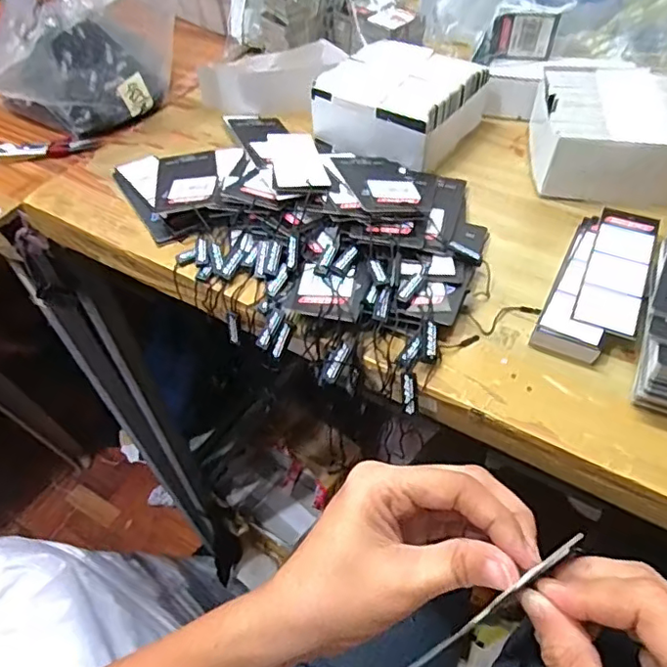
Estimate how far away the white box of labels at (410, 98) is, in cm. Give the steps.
Edges: (314, 82), (479, 124)
Real span ~ 14.6 cm
Span in the image = sqrt((479 - 314)**2 + (124 - 82)**2) = 170 px
Focal length ~ 570 px
Distance = focal length * real span / span in the image = 570 * 14.6 / 170 = 49.0 cm
